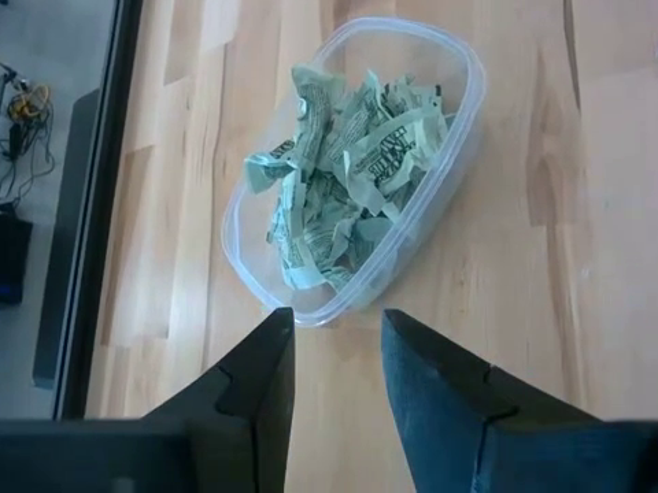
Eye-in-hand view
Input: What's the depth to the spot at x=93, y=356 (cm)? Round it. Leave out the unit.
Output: 36
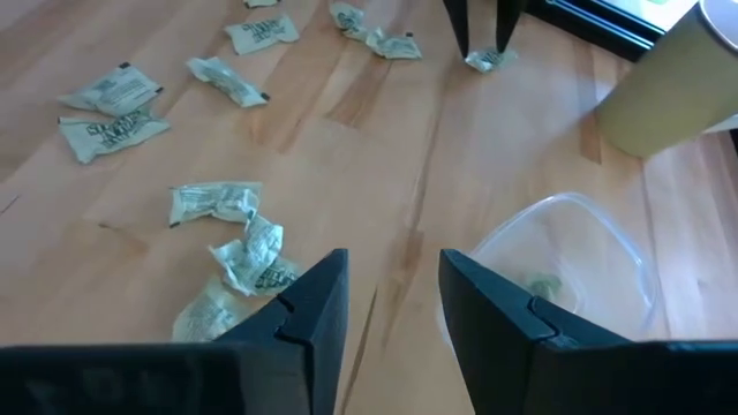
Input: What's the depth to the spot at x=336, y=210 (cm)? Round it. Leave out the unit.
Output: 26
